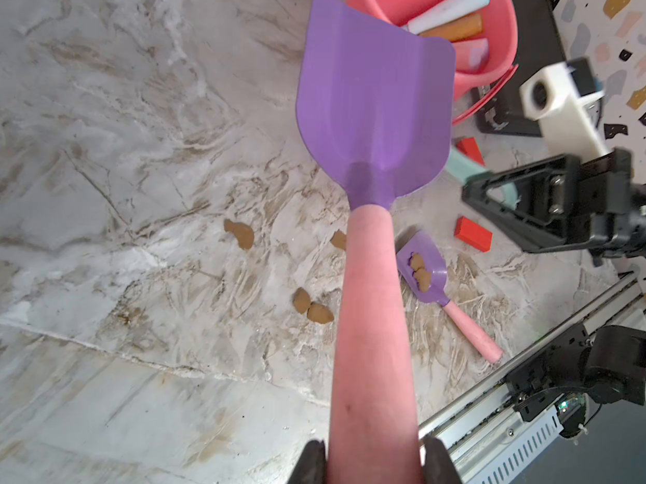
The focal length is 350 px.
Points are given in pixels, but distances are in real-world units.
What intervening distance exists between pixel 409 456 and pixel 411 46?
0.161 meters

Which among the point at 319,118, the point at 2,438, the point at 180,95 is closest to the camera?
the point at 319,118

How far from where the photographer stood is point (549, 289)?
21.52 inches

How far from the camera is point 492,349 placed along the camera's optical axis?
17.66 inches

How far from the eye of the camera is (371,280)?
0.367 feet

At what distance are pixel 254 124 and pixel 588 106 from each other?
0.362 meters

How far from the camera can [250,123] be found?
1.518 ft

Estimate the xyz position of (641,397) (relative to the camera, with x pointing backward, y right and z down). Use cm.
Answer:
(-36.6, 39.0, 17.8)

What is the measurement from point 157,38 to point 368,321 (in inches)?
18.73

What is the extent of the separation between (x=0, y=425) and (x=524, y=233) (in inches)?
17.91

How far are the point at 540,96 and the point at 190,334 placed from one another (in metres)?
0.391

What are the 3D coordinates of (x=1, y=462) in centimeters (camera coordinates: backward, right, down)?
(-32.2, -26.0, 17.1)

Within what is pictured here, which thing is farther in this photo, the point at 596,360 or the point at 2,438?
the point at 596,360

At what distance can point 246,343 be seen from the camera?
395 millimetres

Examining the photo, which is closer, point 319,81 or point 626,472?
point 319,81

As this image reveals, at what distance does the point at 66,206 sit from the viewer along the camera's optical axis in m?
0.385

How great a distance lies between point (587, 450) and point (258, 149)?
65.4 centimetres

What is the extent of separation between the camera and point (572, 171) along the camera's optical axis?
0.242m

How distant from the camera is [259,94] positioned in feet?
1.564

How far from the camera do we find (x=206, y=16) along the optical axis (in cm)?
48.4

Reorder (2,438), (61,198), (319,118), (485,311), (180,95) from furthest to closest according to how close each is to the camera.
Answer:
(485,311), (180,95), (61,198), (2,438), (319,118)

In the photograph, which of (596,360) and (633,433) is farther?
(633,433)

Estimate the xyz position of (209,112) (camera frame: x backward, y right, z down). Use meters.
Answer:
(-0.451, -0.131, -0.143)
